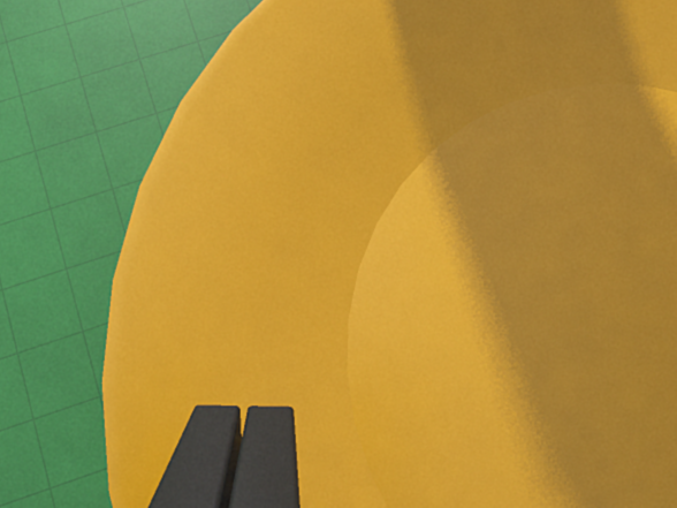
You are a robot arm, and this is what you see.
- Can you tell me the distance from the gripper's fingers to the plate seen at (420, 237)? Give it in millimeters. Digits only.
= 84
- Can you tell me the distance from the gripper's fingers to point (208, 173)? Give it in millimeters. Digits only.
= 74
